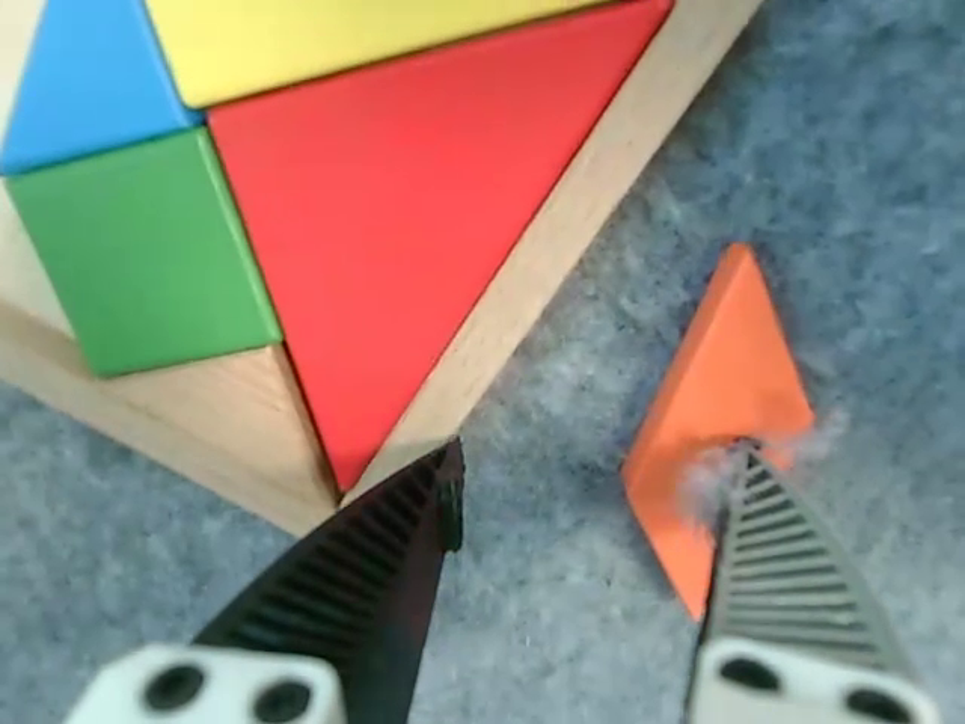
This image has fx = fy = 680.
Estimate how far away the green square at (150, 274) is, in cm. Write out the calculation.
Real span ~ 3.3 cm
Endpoints: (106, 154), (182, 361)
Apparent span = sqrt((182 - 106)**2 + (361 - 154)**2) = 221 px
Depth = focal length * real span / apparent span = 680 * 3.3 / 221 = 10.2 cm
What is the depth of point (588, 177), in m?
0.098
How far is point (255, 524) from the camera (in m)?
0.139
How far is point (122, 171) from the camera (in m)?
0.100
